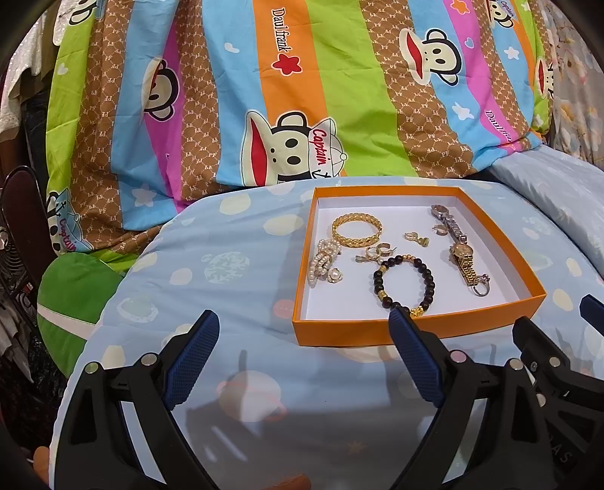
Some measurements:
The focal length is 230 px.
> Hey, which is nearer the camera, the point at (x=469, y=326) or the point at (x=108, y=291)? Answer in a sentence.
Pretty sure it's the point at (x=469, y=326).
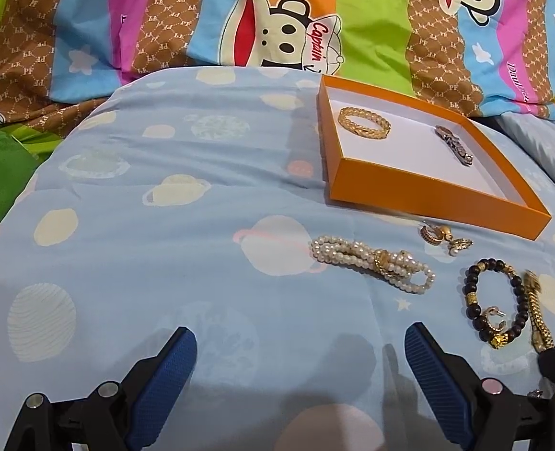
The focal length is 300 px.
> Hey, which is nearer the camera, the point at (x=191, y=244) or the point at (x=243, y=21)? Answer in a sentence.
Pretty sure it's the point at (x=191, y=244).
